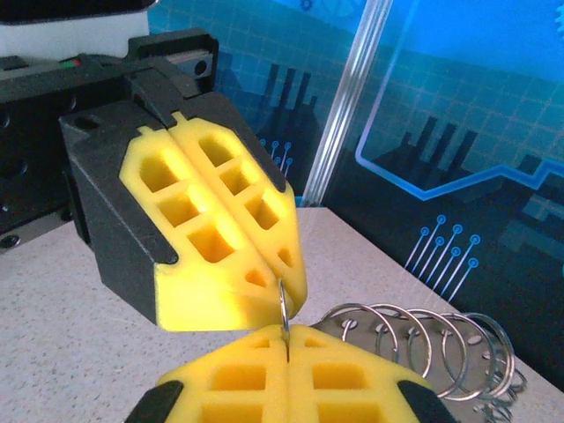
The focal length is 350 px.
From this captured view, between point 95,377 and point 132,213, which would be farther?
point 95,377

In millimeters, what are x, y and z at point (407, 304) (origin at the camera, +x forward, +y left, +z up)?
(601, -217, -156)

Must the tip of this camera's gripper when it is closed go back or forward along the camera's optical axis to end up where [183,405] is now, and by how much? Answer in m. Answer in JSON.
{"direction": "back", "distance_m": 0.036}

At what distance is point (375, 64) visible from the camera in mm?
786

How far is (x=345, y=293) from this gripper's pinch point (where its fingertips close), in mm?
505

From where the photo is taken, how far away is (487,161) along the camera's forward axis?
0.60m

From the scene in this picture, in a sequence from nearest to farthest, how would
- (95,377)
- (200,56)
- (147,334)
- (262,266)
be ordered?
(262,266) → (200,56) → (95,377) → (147,334)

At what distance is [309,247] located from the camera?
0.69m

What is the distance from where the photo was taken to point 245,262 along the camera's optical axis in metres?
0.09

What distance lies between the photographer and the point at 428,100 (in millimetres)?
687

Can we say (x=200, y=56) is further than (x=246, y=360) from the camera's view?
Yes

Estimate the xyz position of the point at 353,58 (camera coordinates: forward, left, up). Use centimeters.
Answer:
(79.0, -16.2, 36.0)

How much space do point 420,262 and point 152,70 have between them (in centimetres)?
69.7

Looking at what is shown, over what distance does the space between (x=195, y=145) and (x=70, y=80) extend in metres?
0.04

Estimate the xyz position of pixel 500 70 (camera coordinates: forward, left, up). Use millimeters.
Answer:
(584, -371, 248)

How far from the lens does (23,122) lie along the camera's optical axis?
0.281ft

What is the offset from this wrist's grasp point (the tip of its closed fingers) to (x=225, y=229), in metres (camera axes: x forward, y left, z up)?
(0.000, 0.017, 0.031)

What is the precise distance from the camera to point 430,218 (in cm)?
69.0

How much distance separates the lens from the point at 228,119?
4.34 inches

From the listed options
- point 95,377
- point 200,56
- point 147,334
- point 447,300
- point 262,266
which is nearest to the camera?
point 262,266

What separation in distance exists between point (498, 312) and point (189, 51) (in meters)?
0.66

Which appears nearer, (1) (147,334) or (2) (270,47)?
(1) (147,334)

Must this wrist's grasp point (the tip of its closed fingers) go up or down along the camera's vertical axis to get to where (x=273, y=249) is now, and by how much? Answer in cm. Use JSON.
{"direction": "up", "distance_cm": 2.5}

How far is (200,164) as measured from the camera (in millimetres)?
98

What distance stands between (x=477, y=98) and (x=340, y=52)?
320mm

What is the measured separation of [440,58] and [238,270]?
0.73 meters

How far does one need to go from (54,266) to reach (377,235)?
2.040 feet
